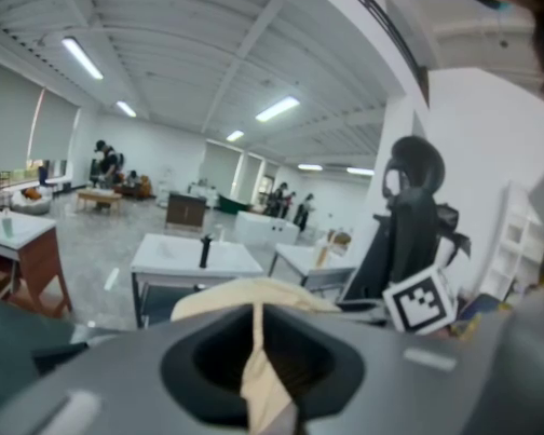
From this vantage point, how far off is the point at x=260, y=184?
488.2 centimetres

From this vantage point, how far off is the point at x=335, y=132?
320.8 centimetres

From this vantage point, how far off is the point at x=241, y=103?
297.7 centimetres

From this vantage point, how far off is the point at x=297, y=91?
194.0 centimetres

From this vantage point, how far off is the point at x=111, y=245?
170.6 centimetres

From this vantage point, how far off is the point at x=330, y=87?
191.3 centimetres

